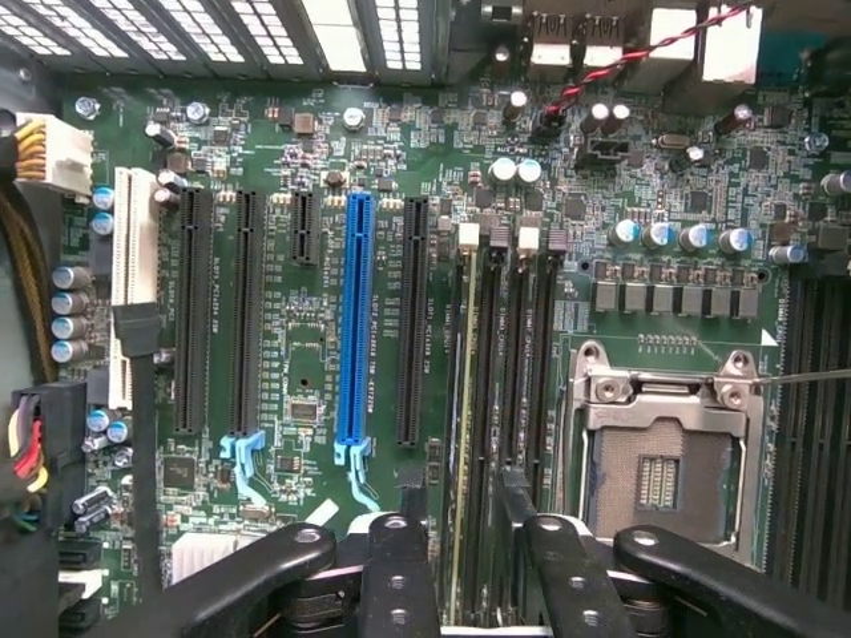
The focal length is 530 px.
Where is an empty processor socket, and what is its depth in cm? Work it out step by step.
Location: (662, 459)
Endpoints: (568, 439), (760, 459)
Apparent span = √((760 - 568)² + (459 - 439)²) = 193 px
Physical span ≈ 7.3 cm
Depth = focal length · physical span / apparent span = 530 · 7.3 / 193 = 20.0 cm
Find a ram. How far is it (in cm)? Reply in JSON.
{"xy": [463, 439], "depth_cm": 19.5}
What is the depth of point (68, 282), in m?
0.191
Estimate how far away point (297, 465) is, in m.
0.199
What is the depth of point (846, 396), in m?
0.190
